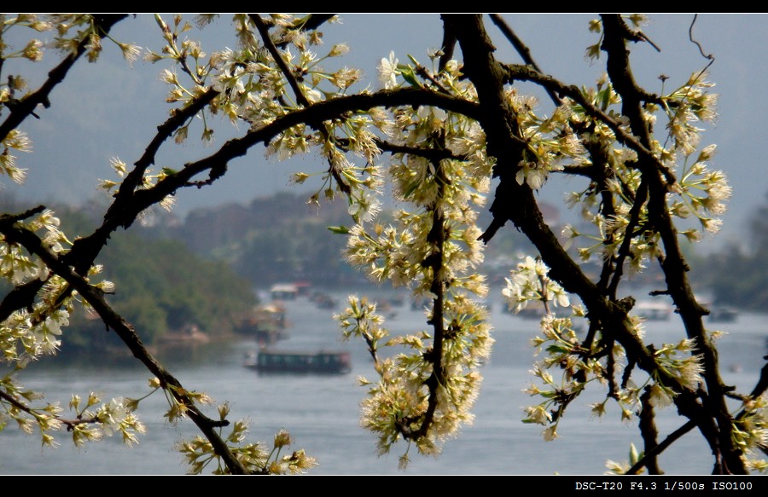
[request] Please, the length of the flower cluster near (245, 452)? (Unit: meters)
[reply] 0.082 m.
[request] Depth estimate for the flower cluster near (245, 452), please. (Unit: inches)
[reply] 27.5 in.
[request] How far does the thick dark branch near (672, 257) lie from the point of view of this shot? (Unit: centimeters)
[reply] 72.0 cm.
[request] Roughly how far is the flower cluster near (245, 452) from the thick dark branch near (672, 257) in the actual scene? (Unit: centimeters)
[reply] 27.9 cm.
